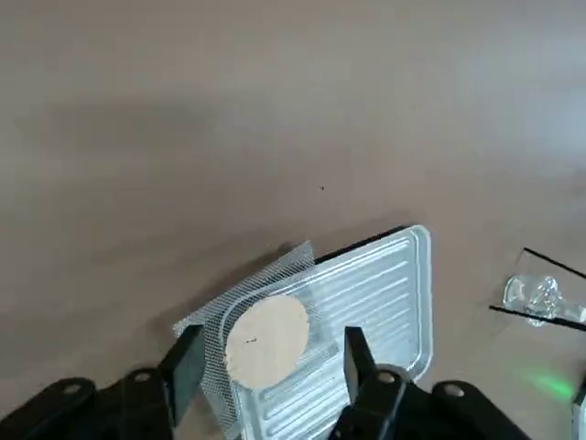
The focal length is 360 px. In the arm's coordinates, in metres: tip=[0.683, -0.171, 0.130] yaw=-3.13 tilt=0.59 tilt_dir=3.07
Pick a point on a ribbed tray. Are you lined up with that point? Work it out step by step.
Ribbed tray: at (367, 293)
Spot straight below the gripper: (187, 268)
Error right in the picture ≈ 0.185 m
Error up in the picture ≈ -0.058 m
Picture right, in the arm's axes = (cos(yaw), sin(yaw)) = (cos(-3.13), sin(-3.13)) = (-1.000, -0.012)
Picture up, in the arm's axes = (-sin(yaw), cos(yaw)) = (0.012, -1.000)
Move = error right · picture right + error up · picture up = 0.185 · (-1.000, -0.012) + (-0.058) · (0.012, -1.000) = (-0.186, 0.056) m
Goal = tip + move = (0.683, -0.171) + (-0.186, 0.056) = (0.497, -0.115) m
Length of the move = √((-0.186)² + 0.056²) = 0.194 m
Lined up (within 0.02 m)? 0.194 ≥ 0.02, so no
